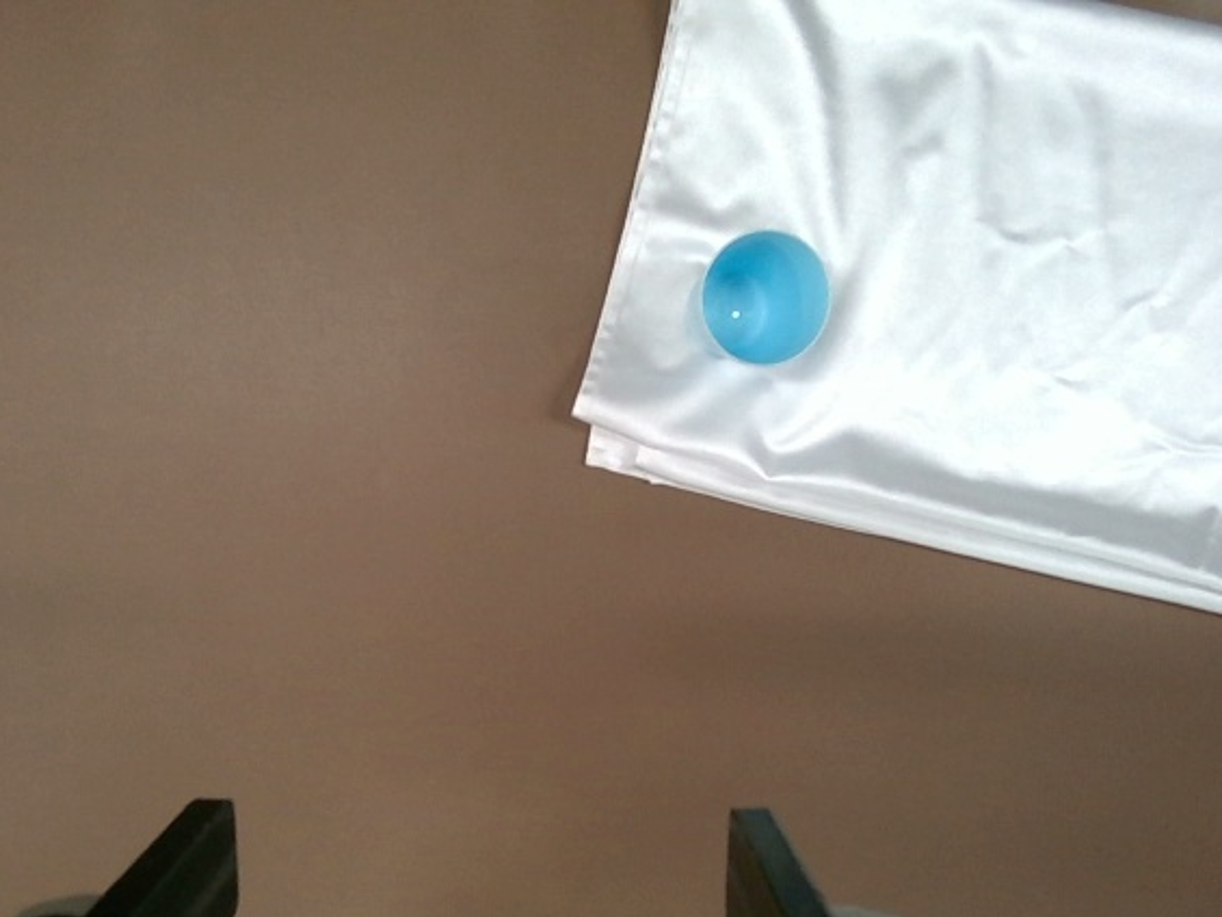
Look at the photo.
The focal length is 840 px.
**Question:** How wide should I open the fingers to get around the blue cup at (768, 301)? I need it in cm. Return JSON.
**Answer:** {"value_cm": 7.4}

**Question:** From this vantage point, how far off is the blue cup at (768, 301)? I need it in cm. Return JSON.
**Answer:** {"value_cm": 49.3}

